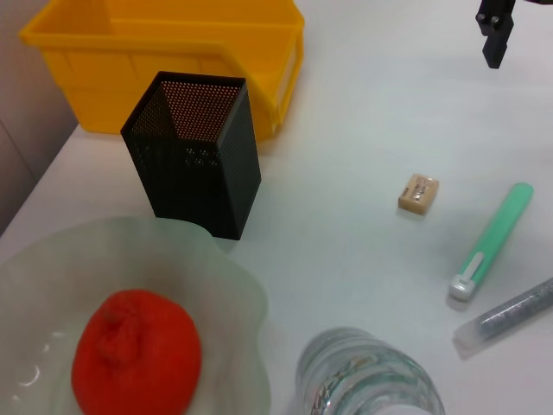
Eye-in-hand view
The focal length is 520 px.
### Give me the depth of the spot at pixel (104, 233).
Approx. 38.4 centimeters

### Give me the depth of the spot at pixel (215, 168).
Approx. 36.6 centimeters

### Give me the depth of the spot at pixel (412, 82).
Approx. 54.1 centimeters

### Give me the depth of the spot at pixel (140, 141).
Approx. 36.4 centimeters

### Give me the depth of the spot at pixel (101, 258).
Approx. 38.6 centimeters

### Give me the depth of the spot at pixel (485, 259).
Approx. 38.1 centimeters

